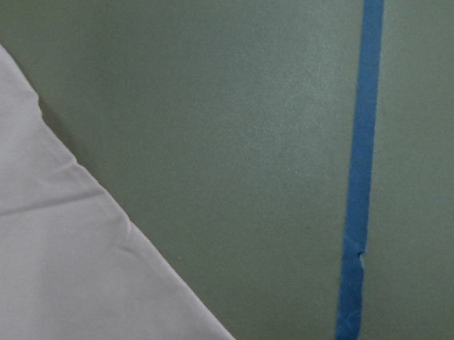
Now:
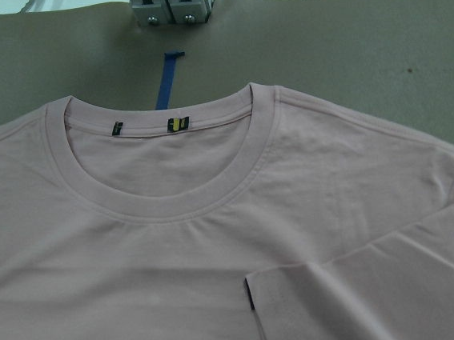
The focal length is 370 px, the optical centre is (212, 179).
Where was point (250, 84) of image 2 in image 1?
out of view
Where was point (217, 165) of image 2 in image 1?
out of view
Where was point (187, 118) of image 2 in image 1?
out of view
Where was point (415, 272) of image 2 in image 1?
out of view
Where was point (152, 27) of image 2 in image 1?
out of view
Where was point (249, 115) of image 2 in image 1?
out of view
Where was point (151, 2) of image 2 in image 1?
out of view
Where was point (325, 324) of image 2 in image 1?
out of view
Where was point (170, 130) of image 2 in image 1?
out of view
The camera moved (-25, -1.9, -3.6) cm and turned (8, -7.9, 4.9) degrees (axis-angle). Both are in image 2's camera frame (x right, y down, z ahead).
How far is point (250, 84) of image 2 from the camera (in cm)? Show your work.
In image 1: out of view, so can't triangulate
Depth ≈ 29.2 cm
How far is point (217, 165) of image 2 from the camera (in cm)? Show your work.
In image 1: out of view, so can't triangulate
Depth ≈ 27.3 cm
